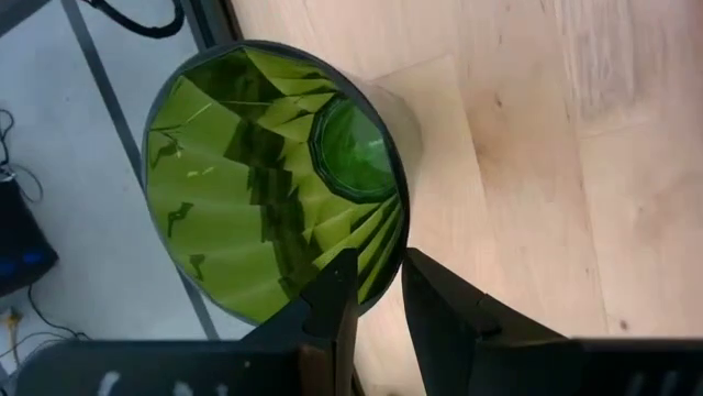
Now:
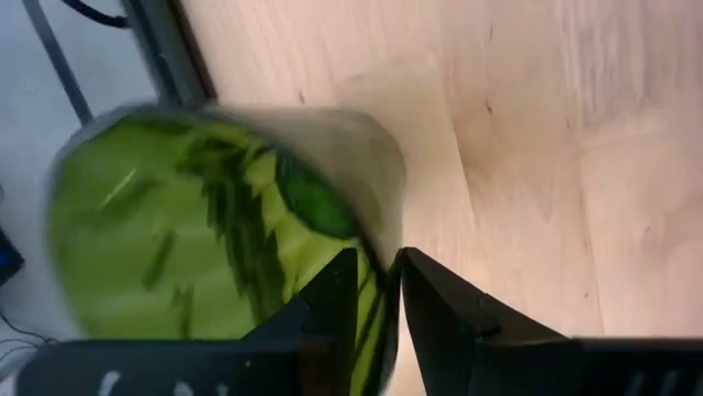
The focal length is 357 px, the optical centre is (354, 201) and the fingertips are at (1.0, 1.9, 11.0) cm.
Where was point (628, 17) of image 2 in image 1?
[619, 23]
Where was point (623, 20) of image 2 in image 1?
[614, 25]
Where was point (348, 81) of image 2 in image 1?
[377, 80]
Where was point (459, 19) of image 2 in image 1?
[473, 26]
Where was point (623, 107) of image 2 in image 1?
[616, 100]
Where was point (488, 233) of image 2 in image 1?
[497, 213]
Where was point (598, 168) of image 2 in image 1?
[595, 155]
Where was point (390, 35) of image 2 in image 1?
[414, 41]
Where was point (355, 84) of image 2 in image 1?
[383, 81]
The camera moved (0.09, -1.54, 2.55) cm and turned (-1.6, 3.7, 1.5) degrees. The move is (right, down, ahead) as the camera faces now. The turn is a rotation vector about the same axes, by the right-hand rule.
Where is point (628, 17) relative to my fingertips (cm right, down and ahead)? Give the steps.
Same point in image 1: (619, 23)
Lens distortion: small
With the camera's turn undone = (619, 23) rotated by (1.6, -3.7, -1.5) degrees = (584, 12)
Parallax in x = 584 - 628 = -44 px
Pixels from centre = 584 - 354 = 230 px
Depth = (focal length * move right - pixels from centre * move ahead) / parallax = (357 * 0.09 - 230 * 2.55) / (-44) = (32.13 - 586.5) / (-44) = -554.37 / (-44) = 12.6 cm
Right of the camera ~ 9.8 cm
Down from the camera ~ -6.6 cm
From the fingertips = (right, down, depth) - fingertips = (9.8, -6.6, 12.6) - (1.0, 1.9, 11.0) = (8.8, -8.5, 1.6) cm
Is that point where the fingertips would close? no
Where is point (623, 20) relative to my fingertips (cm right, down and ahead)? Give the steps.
Same point in image 1: (614, 25)
Lens distortion: small
With the camera's turn undone = (614, 25) rotated by (1.6, -3.7, -1.5) degrees = (579, 14)
Parallax in x = 579 - 623 = -44 px
Pixels from centre = 579 - 354 = 225 px
Depth = (focal length * move right - pixels from centre * move ahead) / parallax = (357 * 0.09 - 225 * 2.55) / (-44) = (32.13 - 573.75) / (-44) = -541.62 / (-44) = 12.3 cm
Right of the camera = (x - centre x) * depth / focal length = (623 - 354) * 12.3 / 357 = 9.3 cm
Down from the camera = (y - centre y) * depth / focal length = (20 - 201) * 12.3 / 357 = -6.2 cm
From the fingertips = (right, down, depth) - fingertips = (9.3, -6.2, 12.3) - (1.0, 1.9, 11.0) = (8.3, -8.1, 1.3) cm
Is that point where the fingertips would close? no
